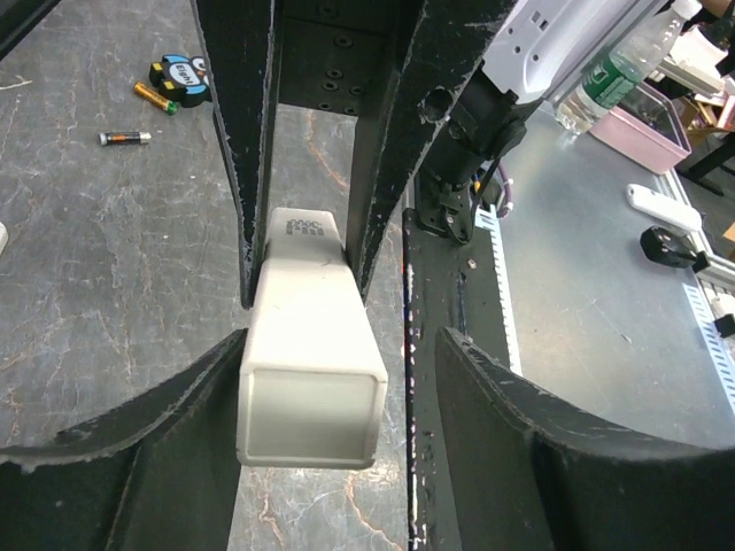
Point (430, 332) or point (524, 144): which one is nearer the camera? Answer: Point (430, 332)
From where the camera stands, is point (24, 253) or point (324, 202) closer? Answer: Point (24, 253)
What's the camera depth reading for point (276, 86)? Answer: 0.149 meters
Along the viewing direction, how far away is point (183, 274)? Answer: 0.391 meters
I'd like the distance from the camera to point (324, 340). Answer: 0.106 meters
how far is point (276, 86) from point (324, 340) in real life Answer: 0.085 meters
